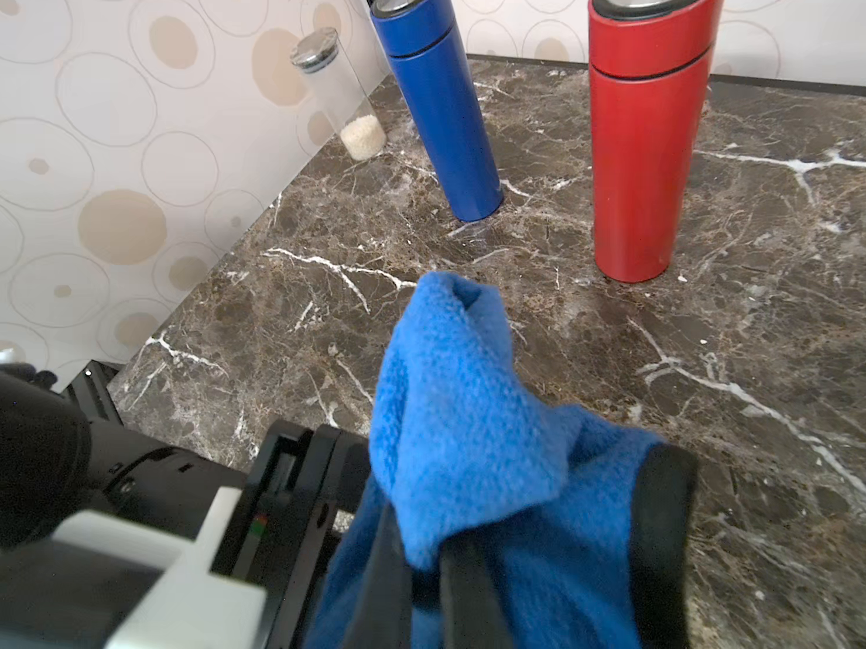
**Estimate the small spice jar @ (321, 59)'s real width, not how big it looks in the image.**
Approximately 0.060 m

